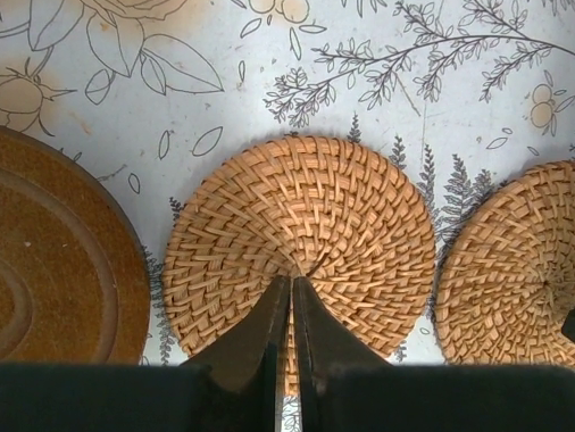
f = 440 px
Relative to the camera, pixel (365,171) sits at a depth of 15 cm.
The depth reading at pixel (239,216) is 14 cm.
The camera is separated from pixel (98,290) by 14 cm.
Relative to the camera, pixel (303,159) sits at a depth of 14 cm.
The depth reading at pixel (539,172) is 17 cm.
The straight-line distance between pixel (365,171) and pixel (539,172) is 8 cm.
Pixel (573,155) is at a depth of 18 cm.
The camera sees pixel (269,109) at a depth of 14 cm.
